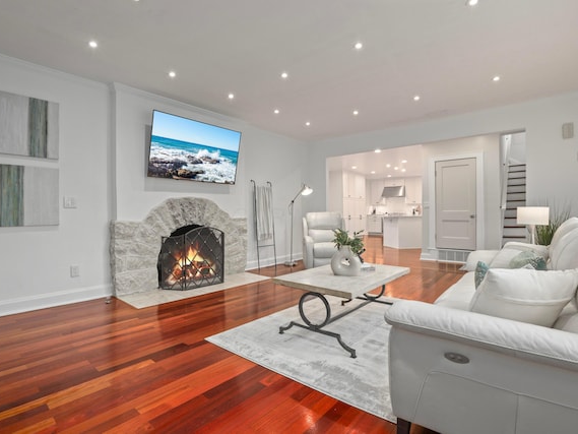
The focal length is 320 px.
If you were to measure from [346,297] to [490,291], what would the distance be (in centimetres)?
109

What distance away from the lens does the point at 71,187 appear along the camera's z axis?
11.9 ft

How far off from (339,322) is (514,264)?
1462 millimetres

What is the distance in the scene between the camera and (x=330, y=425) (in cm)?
159

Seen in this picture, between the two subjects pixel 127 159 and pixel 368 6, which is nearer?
pixel 368 6

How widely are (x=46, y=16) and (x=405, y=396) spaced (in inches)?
144

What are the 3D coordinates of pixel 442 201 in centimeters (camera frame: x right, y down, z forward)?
(319, -32, 676)

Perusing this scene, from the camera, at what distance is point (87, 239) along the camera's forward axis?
3.76m

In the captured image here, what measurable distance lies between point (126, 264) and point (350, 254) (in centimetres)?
279

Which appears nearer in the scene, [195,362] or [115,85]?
[195,362]

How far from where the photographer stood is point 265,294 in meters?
4.07

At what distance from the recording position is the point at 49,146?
11.2 feet

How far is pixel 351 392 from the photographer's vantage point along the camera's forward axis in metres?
1.86

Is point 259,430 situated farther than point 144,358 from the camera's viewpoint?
No

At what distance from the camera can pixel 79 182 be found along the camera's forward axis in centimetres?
370

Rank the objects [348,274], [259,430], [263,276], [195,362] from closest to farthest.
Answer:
[259,430] → [195,362] → [348,274] → [263,276]

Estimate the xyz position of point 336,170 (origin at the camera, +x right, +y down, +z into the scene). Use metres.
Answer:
(1.53, -1.52, 10.39)

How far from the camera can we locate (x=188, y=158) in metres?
4.50

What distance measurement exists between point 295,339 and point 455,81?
3612 mm

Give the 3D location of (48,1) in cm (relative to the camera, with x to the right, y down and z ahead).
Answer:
(-182, -162, 233)

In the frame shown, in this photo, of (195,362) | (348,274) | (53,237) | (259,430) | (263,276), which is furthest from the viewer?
(263,276)

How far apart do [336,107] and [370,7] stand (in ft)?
7.61

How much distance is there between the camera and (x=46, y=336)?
2.66 m
